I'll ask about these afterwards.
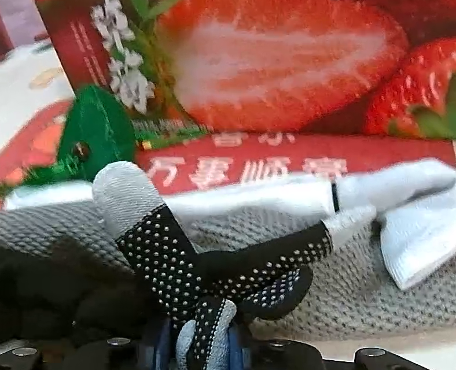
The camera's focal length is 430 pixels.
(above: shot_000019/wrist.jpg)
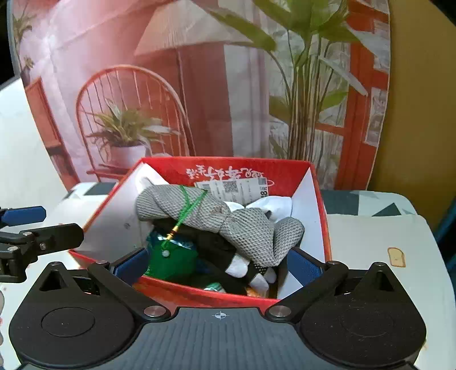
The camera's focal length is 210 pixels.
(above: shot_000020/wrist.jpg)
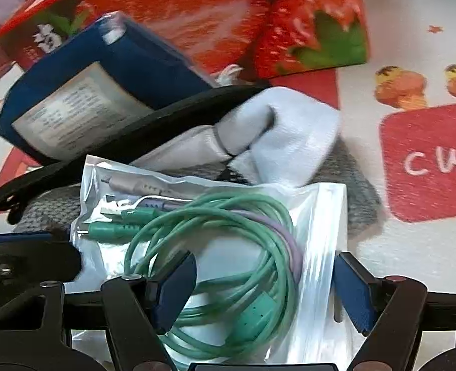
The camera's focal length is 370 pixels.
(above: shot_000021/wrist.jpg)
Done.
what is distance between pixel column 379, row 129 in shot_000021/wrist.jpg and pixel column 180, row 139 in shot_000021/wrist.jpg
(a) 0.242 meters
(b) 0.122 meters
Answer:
b
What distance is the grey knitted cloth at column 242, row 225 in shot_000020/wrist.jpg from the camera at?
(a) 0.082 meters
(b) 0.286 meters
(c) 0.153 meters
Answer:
b
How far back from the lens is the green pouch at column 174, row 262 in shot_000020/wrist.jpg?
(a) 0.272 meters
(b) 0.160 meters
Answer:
a
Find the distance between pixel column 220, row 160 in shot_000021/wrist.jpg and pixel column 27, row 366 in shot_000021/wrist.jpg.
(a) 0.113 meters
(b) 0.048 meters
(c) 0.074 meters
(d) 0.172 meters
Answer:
d
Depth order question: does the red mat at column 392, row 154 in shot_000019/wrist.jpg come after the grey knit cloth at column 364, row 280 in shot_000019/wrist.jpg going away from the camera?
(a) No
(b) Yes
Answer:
b
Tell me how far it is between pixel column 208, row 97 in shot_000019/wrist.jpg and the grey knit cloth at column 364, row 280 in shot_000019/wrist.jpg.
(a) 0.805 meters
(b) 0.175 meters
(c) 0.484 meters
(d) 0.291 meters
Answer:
b
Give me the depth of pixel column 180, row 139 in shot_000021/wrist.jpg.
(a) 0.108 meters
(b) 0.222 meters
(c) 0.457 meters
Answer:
b
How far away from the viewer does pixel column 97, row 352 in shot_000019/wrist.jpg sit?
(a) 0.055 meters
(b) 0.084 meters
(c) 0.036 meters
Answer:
b
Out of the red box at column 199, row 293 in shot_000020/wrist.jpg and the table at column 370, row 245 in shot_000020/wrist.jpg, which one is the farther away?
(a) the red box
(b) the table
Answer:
b
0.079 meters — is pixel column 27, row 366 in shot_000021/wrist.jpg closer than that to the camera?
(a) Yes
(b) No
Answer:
a
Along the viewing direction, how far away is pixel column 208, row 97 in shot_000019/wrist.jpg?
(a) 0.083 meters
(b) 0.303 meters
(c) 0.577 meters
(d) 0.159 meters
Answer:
b
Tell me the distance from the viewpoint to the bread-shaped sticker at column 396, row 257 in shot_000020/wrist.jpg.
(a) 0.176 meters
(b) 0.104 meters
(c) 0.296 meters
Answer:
c
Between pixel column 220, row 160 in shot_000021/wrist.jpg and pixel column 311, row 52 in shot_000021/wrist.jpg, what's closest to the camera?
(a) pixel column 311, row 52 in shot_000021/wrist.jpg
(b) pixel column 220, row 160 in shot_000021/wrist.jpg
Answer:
b
